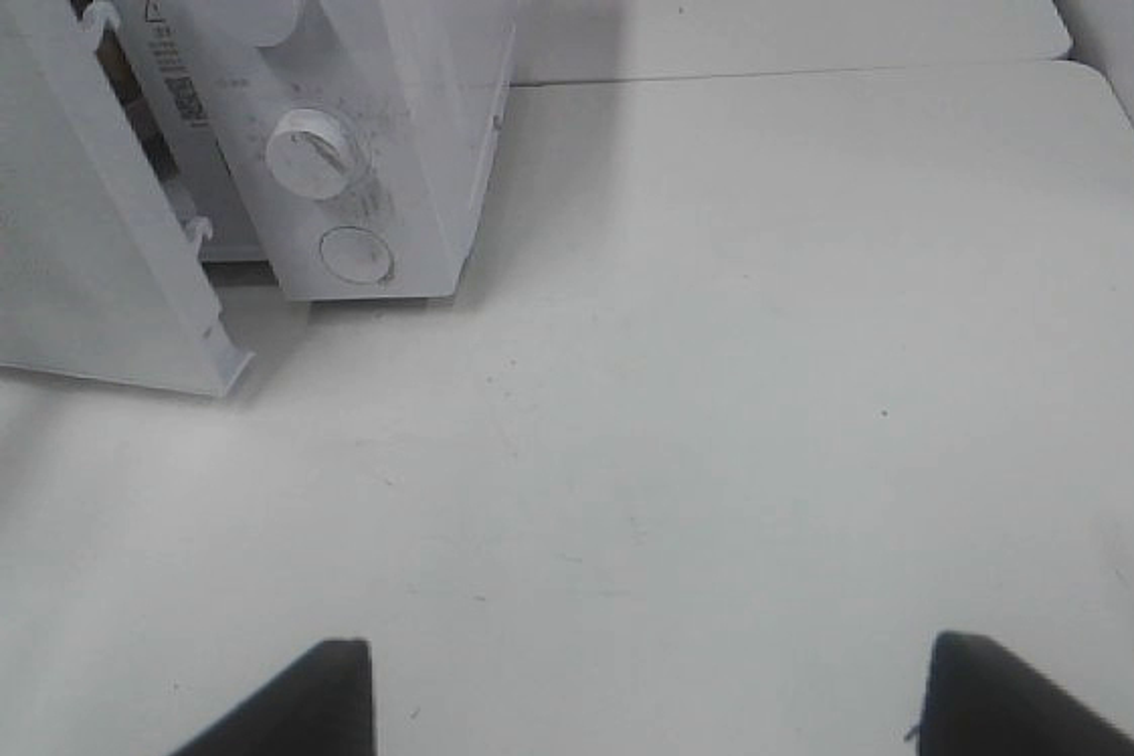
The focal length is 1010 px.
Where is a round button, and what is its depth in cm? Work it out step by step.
Location: (316, 160)
Edge pixels: (282, 185), (343, 124)
Size in pixels = sqrt((343 - 282)^2 + (185 - 124)^2) = 86 px
True size ≈ 4.0 cm
Distance = focal length * true size / size in pixels = 1010 * 4.0 / 86 = 47.0 cm
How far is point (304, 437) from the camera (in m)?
0.495
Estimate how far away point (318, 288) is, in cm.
53.3
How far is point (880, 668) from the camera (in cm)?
39.3
